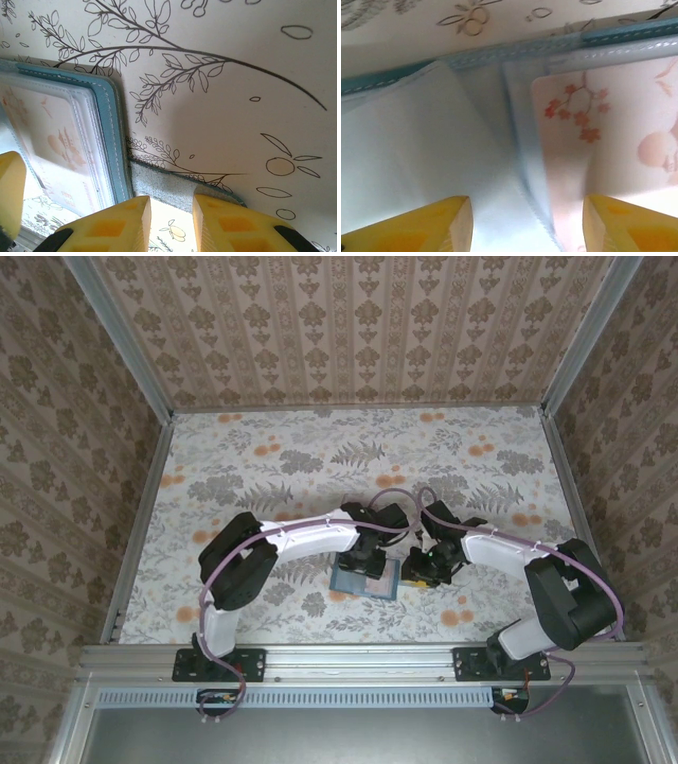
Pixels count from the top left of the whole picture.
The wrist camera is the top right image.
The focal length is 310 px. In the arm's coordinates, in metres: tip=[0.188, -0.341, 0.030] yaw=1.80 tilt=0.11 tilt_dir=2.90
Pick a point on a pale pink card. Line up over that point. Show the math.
Pale pink card: at (638, 127)
Spot straight below the gripper: (526, 185)
Offset right in the image ~ 0.034 m
Offset up in the image ~ 0.023 m
Image right, in the arm's axes = (cos(yaw), sin(yaw)) = (cos(1.80), sin(1.80)) = (-0.227, 0.974)
Image up, in the arm's axes = (-sin(yaw), cos(yaw)) = (-0.974, -0.227)
Move = offset right * image right + offset up * image up = 0.034 * (-0.227, 0.974) + 0.023 * (-0.974, -0.227) = (-0.030, 0.028) m
New position = tip + move = (0.188, -0.341) + (-0.030, 0.028) = (0.158, -0.313) m
Length of the move = sqrt((-0.030)**2 + 0.028**2) = 0.041 m
Already lined up (within 0.02 m)? 0.041 >= 0.02, so no
